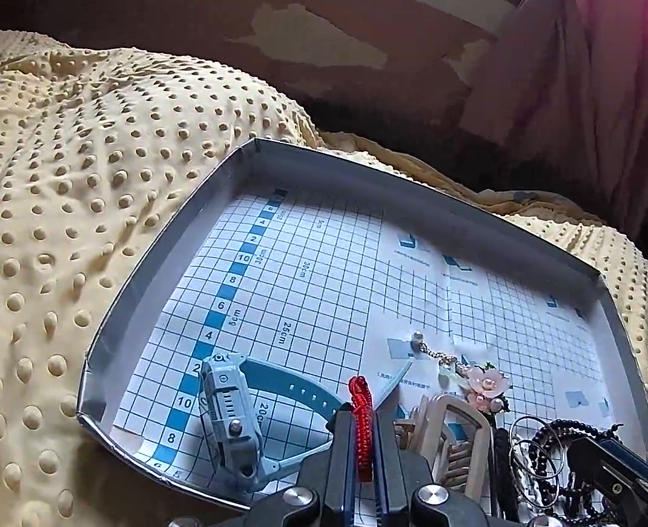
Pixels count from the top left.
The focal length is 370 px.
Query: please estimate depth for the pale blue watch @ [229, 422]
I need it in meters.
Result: Somewhere near 0.123 m.
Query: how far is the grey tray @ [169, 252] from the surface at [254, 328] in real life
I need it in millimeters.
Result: About 66 mm, straight-line.
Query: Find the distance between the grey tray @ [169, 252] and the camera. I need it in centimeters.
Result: Its depth is about 20.1 cm.
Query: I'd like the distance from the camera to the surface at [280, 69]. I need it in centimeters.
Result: Maybe 92.7 cm.
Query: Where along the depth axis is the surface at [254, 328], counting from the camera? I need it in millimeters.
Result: Roughly 197 mm from the viewpoint.
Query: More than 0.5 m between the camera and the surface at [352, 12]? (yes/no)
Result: Yes
